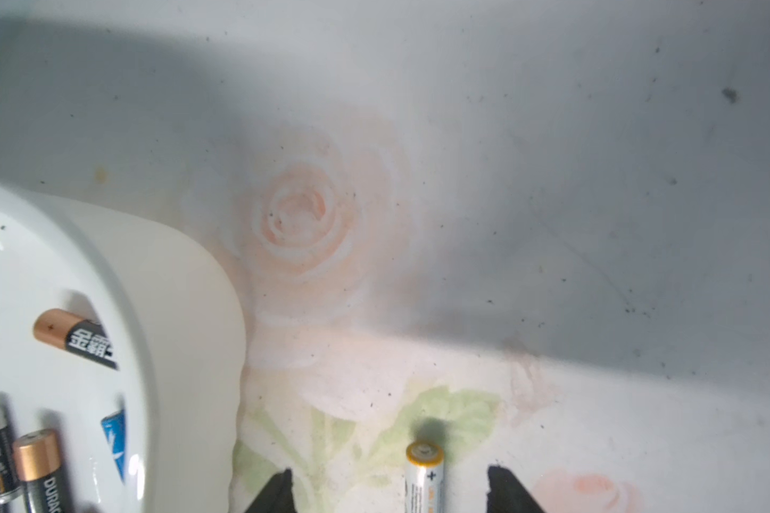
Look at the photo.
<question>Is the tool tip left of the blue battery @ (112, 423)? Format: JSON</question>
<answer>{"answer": false}</answer>
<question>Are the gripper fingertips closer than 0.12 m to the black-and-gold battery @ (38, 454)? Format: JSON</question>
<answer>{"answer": false}</answer>
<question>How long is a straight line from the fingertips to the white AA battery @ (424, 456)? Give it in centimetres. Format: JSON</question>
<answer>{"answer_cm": 4.2}</answer>
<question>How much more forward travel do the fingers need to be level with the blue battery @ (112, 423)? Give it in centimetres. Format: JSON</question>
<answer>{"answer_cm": 4.9}</answer>
